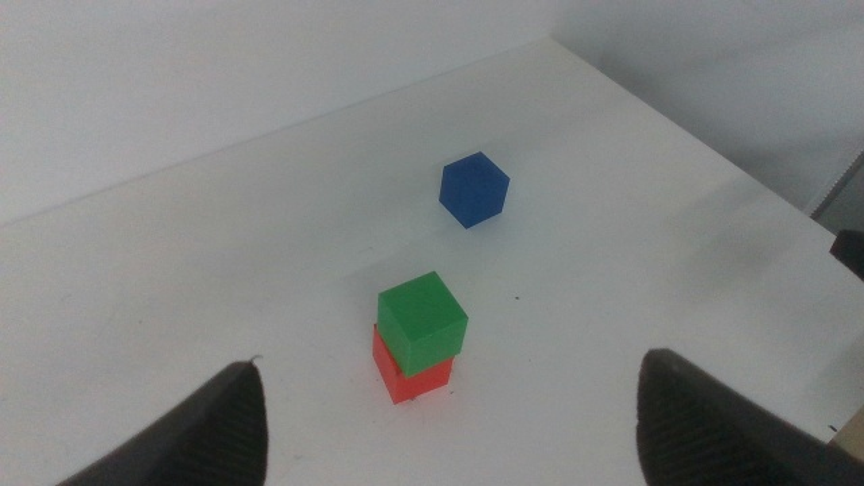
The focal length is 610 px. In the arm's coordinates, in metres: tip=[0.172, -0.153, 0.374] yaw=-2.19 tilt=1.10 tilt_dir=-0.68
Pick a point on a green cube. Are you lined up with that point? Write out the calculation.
Green cube: at (421, 315)
Where the gripper would land if lowered straight down: below the picture
Gap right in the picture ≈ 0.014 m
Gap up in the picture ≈ 0.199 m
Picture right, in the arm's axes = (cos(yaw), sin(yaw)) = (cos(-2.19), sin(-2.19)) = (-0.580, -0.814)
Picture up, in the arm's axes = (-sin(yaw), cos(yaw)) = (0.814, -0.580)
Move = gap right × picture right + gap up × picture up = 0.014 × (-0.580, -0.814) + 0.199 × (0.814, -0.580) = (0.154, -0.127) m
New position = tip + move = (0.172, -0.153) + (0.154, -0.127) = (0.326, -0.280) m
Distance to move = √(0.154² + (-0.127)²) = 0.200 m
Lined up (within 0.02 m)? 0.200 ≥ 0.02, so no
